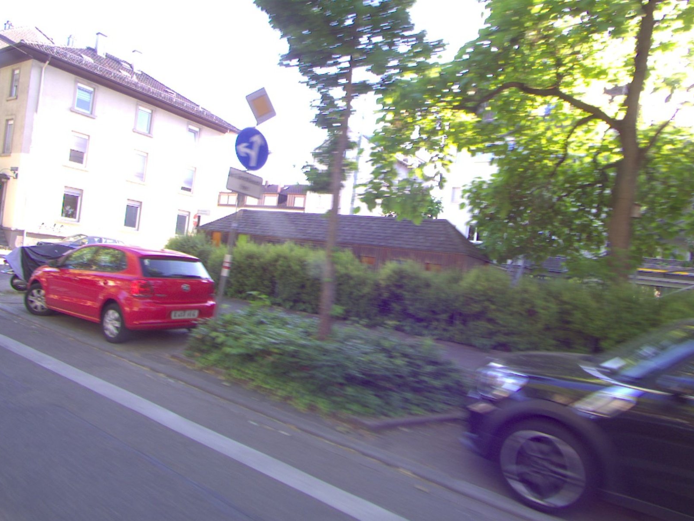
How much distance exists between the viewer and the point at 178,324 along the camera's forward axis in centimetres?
678

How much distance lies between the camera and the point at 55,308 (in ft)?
24.7

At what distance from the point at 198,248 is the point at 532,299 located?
32.0ft

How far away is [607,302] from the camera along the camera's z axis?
7.35 metres

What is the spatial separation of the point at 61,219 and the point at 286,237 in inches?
708

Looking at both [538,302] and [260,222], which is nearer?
[538,302]

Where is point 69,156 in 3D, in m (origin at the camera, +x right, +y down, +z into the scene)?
(-15.41, -5.57, 24.78)

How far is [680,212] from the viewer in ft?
36.9

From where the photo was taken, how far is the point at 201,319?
7145 millimetres

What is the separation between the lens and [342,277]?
405 inches

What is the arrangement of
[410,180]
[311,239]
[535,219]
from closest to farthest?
[410,180] → [535,219] → [311,239]

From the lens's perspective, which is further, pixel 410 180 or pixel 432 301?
pixel 410 180

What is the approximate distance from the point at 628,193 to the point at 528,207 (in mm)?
4653

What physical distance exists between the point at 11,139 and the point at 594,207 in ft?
92.8

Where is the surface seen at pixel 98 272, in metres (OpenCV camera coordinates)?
(-4.00, 0.19, 7.11)

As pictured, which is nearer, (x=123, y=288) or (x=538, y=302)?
(x=123, y=288)

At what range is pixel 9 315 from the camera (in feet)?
26.1

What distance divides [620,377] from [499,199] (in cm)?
851

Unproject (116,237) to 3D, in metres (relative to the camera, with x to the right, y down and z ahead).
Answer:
(-13.97, -1.34, 26.82)

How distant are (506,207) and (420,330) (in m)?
4.20

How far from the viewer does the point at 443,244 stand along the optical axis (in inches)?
428

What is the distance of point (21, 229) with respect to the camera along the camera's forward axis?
2332cm

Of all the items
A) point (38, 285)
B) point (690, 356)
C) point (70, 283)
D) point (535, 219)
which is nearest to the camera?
point (690, 356)
